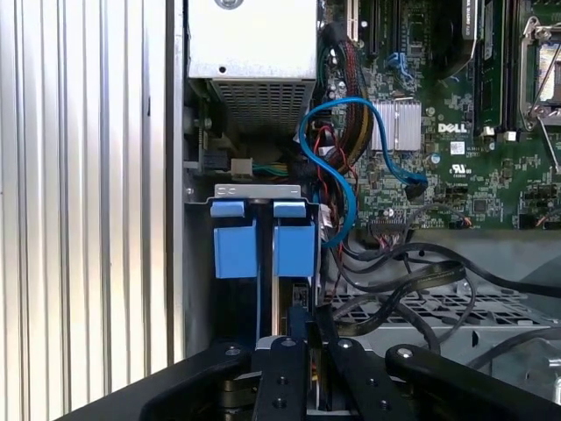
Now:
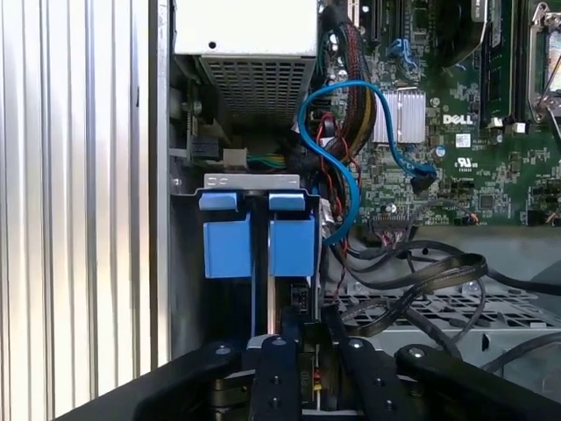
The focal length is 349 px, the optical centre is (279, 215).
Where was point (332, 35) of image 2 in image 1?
[332, 50]
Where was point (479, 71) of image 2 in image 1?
[473, 82]
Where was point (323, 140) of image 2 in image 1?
[323, 149]
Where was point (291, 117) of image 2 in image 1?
[293, 128]
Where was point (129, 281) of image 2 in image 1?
[140, 281]
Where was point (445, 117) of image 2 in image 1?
[440, 125]
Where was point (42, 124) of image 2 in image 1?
[59, 133]
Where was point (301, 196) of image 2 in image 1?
[303, 204]
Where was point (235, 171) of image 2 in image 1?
[242, 179]
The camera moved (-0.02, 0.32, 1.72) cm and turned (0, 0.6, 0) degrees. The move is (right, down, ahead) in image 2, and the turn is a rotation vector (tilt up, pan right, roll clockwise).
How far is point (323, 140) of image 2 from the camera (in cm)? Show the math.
Same point in image 1: (323, 149)
Lens distortion: small
Without the rotation = (323, 149) rotated by (0, -0.6, 0) degrees = (319, 149)
Shift in y = 149 - 140 = 9 px, too small to triangulate
Depth ≈ 25.6 cm
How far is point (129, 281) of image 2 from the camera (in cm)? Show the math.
Same point in image 1: (140, 281)
Lens distortion: small
Without the rotation = (140, 281) rotated by (0, -0.6, 0) degrees = (136, 281)
Shift in x = 136 - 129 = 7 px, too small to triangulate
Depth ≈ 31.3 cm
